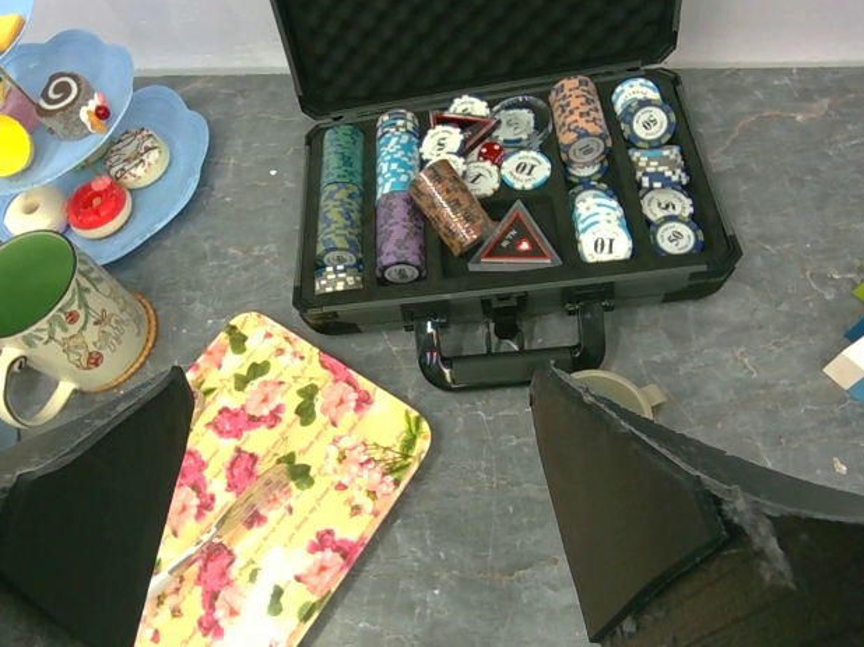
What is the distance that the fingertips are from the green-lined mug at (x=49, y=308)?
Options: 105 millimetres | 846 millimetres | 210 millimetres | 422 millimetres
422 millimetres
